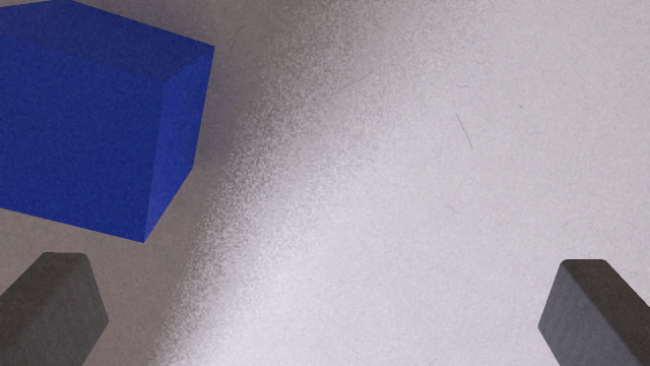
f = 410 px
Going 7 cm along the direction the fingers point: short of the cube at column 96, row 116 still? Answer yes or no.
No.
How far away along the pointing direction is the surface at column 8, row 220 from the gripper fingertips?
Approx. 8.0 cm.
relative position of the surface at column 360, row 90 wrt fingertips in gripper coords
Right: 1.2 cm; up: 1.6 cm; forward: 8.0 cm.
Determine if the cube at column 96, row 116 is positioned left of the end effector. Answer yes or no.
Yes.
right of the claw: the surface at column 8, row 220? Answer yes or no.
No.
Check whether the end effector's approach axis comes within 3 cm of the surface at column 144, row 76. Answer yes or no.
No.
